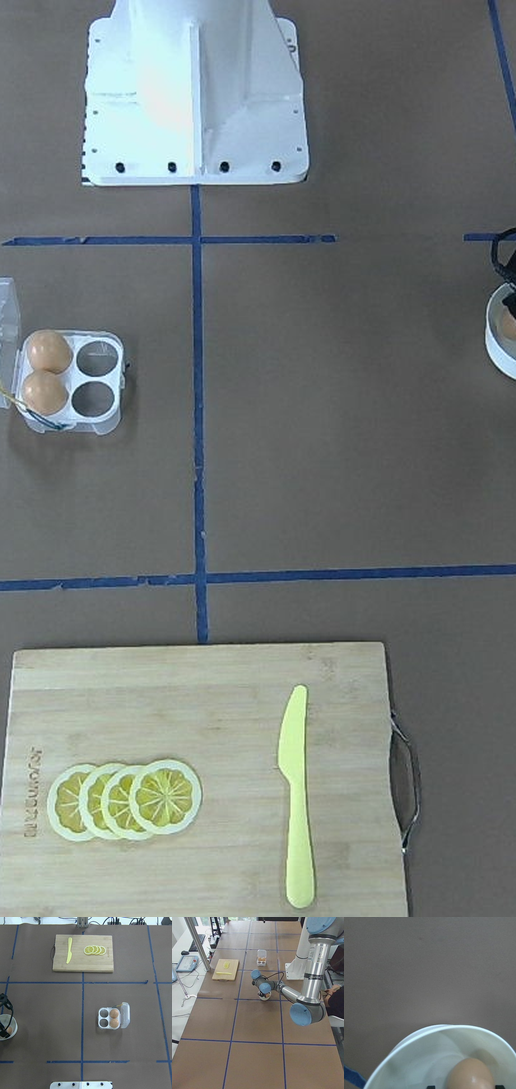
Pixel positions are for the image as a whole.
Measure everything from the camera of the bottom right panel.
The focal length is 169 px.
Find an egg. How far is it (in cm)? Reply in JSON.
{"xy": [471, 1074], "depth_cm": 14.7}
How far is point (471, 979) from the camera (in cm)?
16.2
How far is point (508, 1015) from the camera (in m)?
0.18
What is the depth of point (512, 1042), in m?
0.19
